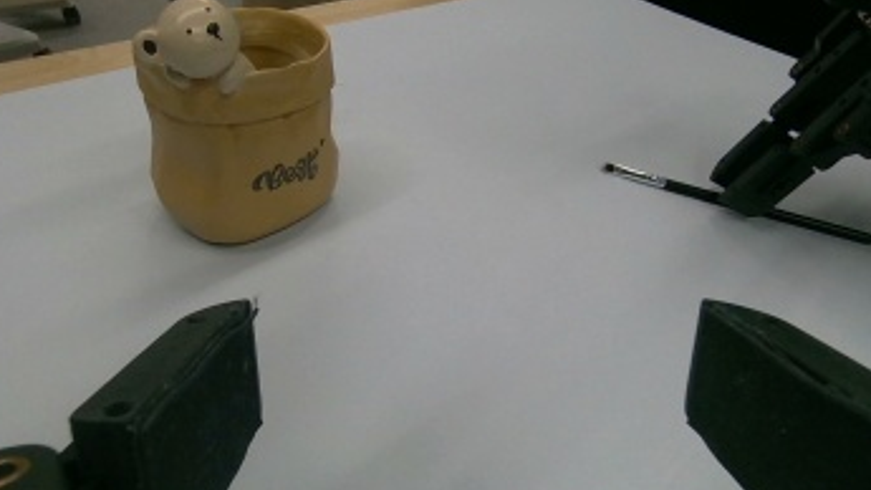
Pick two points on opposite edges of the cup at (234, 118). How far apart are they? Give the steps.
Actual span ≈ 7.3 cm
Edge pixels: (150, 121), (329, 115)
Span in the image = sqrt((329 - 150)^2 + (121 - 115)^2) = 179 px
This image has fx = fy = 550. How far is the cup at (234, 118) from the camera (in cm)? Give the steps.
Depth = focal length * actual span / span in the image = 550 * 7.3 / 179 = 22.4 cm
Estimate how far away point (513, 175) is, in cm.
31.3
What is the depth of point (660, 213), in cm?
29.9
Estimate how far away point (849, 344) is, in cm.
24.2
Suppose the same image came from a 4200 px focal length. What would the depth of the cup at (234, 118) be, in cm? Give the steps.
Depth = focal length * actual span / span in the image = 4200 * 7.3 / 179 = 171.3 cm
